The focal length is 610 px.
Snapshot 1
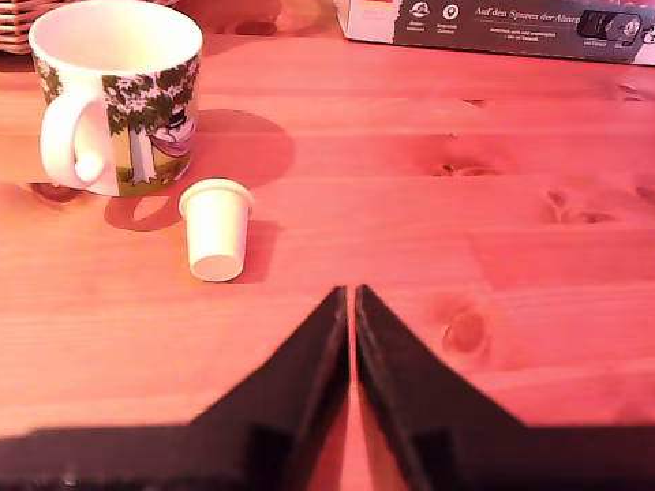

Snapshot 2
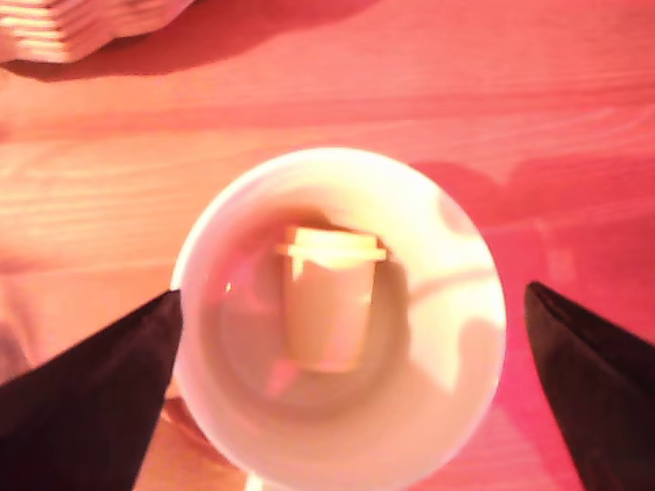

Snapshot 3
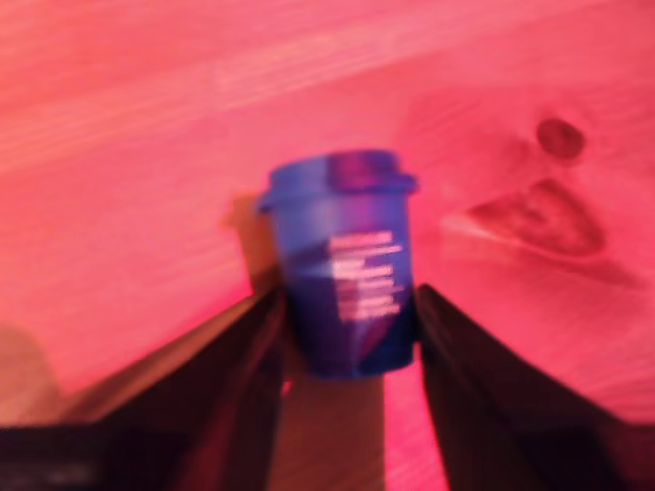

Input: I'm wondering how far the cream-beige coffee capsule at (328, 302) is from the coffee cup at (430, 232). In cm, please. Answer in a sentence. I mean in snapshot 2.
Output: They're about 4.0 cm apart.
